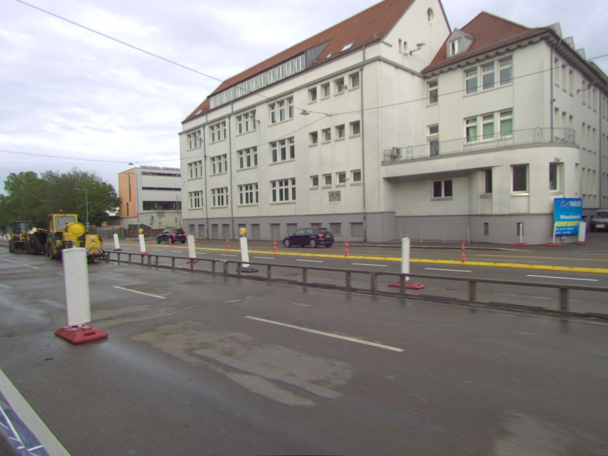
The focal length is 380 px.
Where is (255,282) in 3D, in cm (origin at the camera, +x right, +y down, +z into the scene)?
(-149, 165, 1169)

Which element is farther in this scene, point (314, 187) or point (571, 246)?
point (314, 187)

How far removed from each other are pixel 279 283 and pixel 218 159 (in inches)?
1418

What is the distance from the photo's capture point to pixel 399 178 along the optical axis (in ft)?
90.2

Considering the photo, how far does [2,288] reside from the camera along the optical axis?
37.1ft

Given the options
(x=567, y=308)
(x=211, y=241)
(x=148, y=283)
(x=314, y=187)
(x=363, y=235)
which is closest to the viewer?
(x=567, y=308)

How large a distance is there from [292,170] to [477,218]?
56.2ft

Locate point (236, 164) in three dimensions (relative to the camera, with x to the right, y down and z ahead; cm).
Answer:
(-747, -684, 4206)

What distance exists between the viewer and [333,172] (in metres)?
31.8

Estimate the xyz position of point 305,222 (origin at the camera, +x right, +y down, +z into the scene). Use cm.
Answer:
(9, -45, 3445)

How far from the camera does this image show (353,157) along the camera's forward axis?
30.2 metres

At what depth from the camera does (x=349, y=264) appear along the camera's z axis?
1542 cm

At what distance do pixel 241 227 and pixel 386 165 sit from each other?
18929 mm

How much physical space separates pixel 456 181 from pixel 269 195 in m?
18.2

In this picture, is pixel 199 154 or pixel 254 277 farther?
pixel 199 154

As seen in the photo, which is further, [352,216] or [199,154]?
[199,154]

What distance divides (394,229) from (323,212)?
642 cm

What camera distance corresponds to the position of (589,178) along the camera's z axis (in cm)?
3407

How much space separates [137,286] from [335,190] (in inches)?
869

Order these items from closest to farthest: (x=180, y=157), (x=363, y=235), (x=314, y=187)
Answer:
(x=363, y=235) → (x=314, y=187) → (x=180, y=157)

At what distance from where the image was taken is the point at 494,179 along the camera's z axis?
2820cm

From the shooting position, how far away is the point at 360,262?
51.5 feet

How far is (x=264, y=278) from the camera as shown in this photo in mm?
13200
